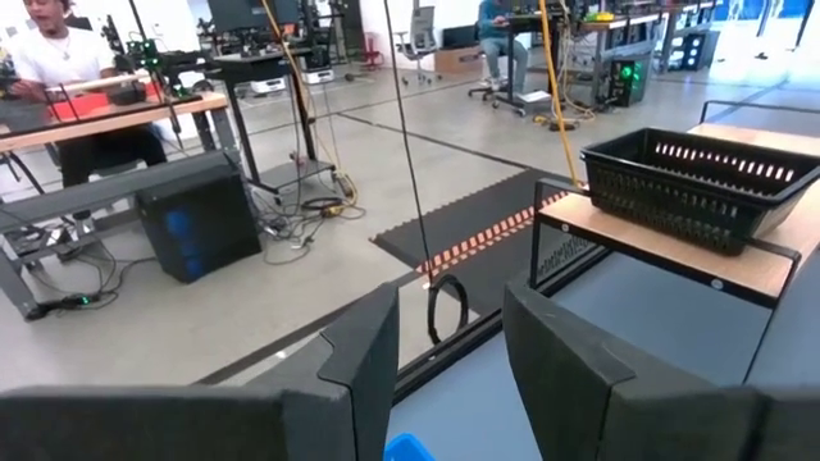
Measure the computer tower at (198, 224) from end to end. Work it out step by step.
Actual size ≈ 51.6 cm
Endpoints: (184, 179), (213, 269)
Apparent size = √((213 − 184)² + (269 − 179)²) = 95 px
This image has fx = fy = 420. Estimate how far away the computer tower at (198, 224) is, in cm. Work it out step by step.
Distance = focal length × actual size / apparent size = 420 × 51.6 / 95 = 228.1 cm
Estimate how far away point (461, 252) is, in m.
2.257
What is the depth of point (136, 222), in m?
2.503
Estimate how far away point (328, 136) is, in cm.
441.4
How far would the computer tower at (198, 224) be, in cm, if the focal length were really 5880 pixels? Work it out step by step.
Distance = focal length × actual size / apparent size = 5880 × 51.6 / 95 = 3193.8 cm
